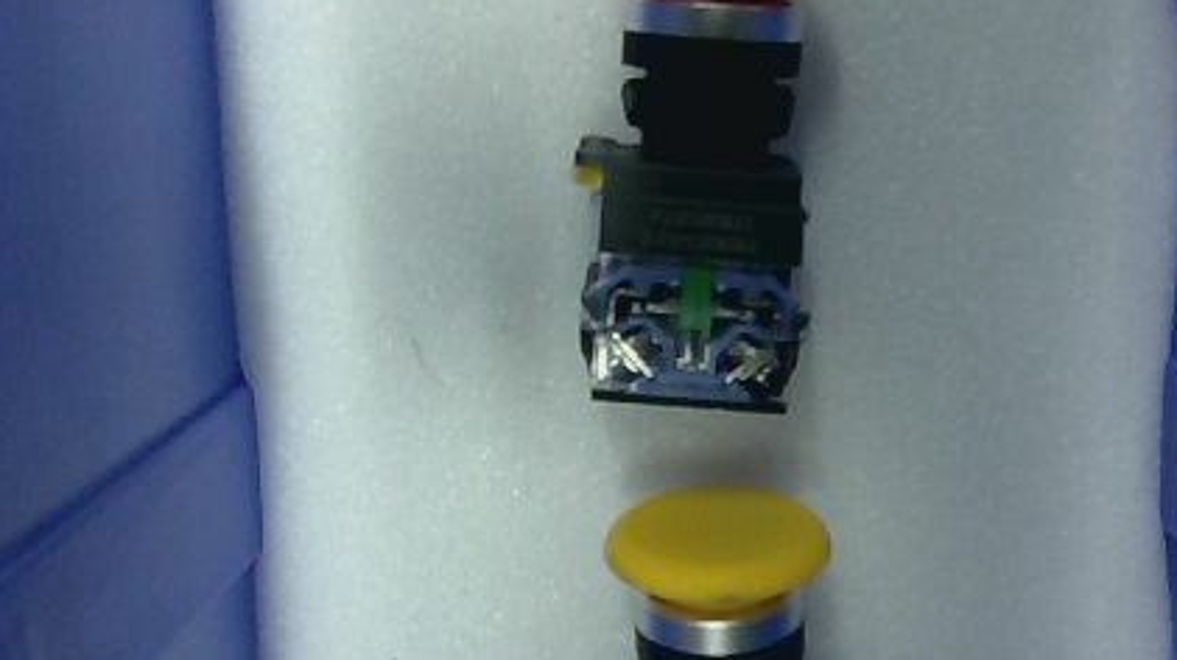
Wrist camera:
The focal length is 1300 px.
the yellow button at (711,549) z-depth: 9 inches
